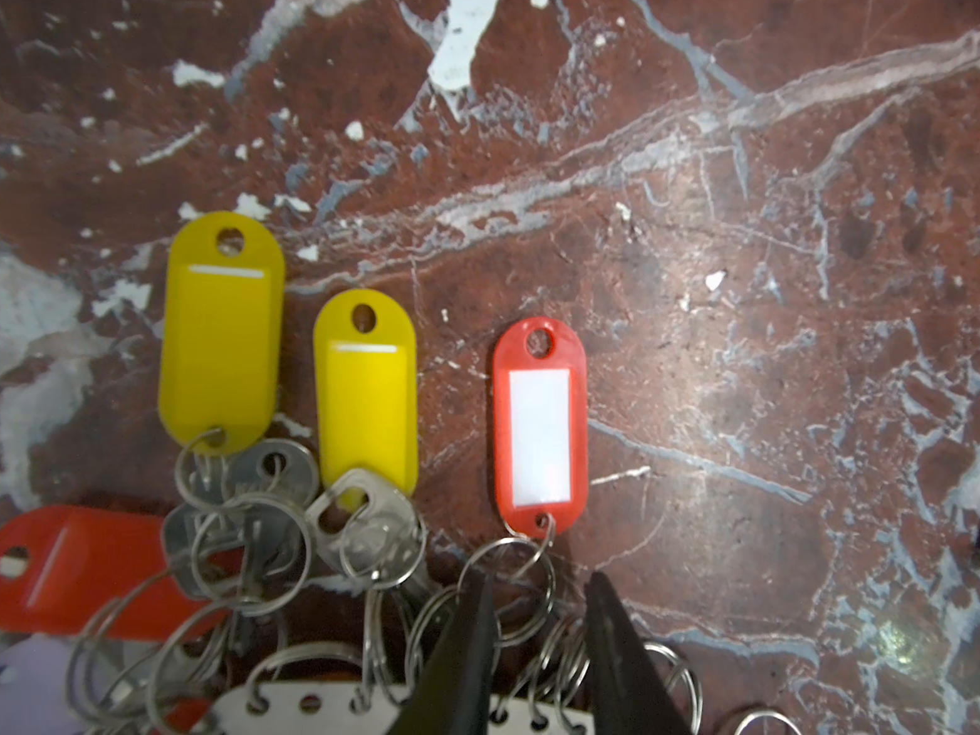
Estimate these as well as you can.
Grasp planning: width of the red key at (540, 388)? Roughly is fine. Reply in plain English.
Maybe 2 cm.
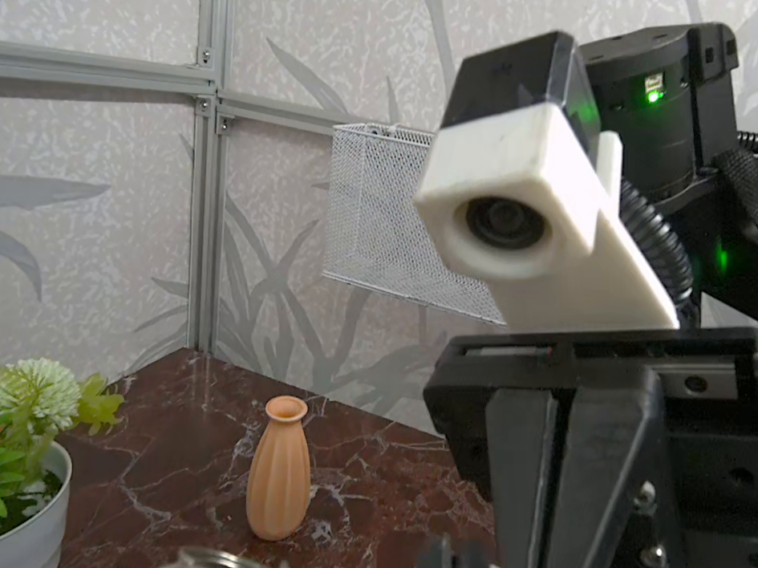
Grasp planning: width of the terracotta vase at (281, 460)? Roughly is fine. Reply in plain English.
Maybe 5 cm.
